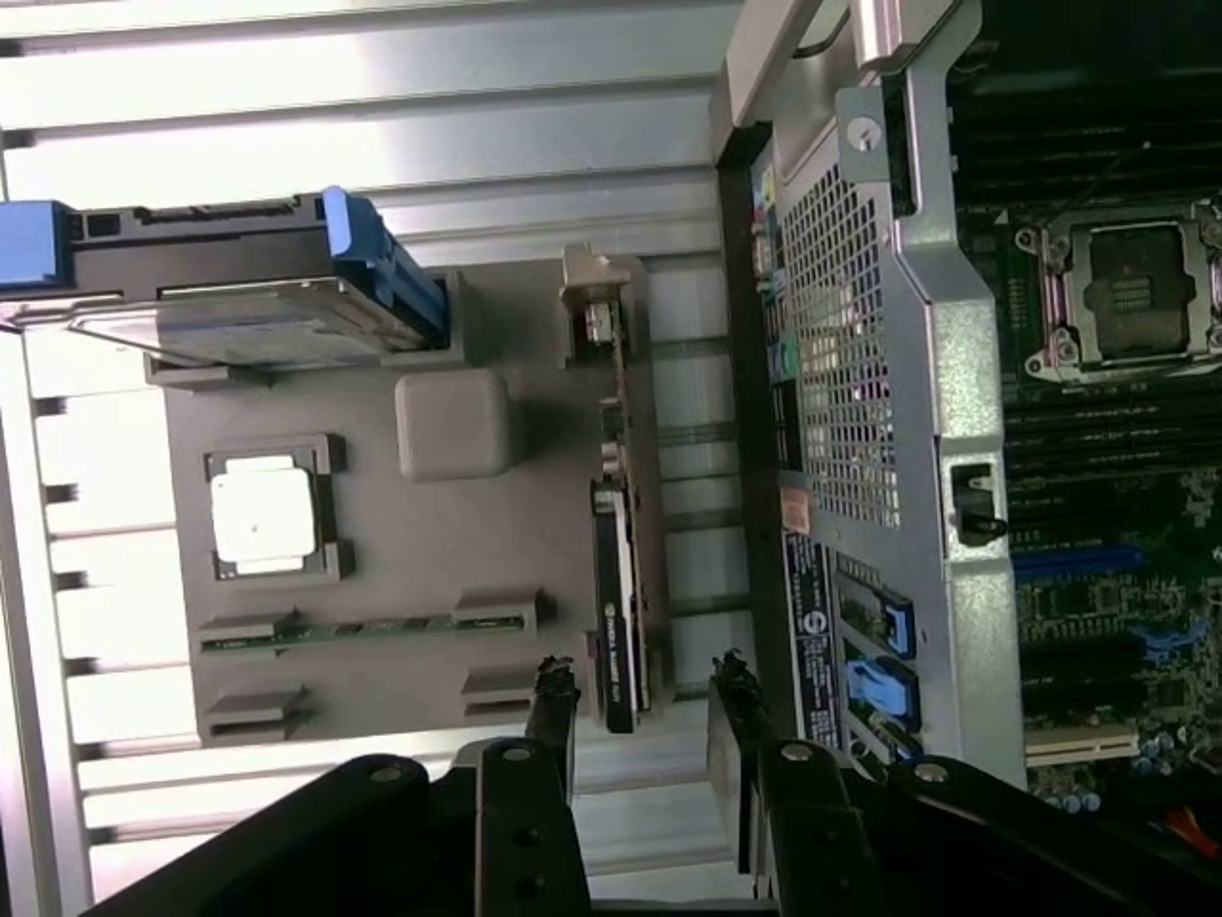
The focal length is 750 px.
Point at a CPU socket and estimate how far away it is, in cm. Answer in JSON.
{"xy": [1131, 276], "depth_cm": 32.9}
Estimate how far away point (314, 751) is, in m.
0.347
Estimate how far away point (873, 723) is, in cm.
31.1
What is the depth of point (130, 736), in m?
0.346
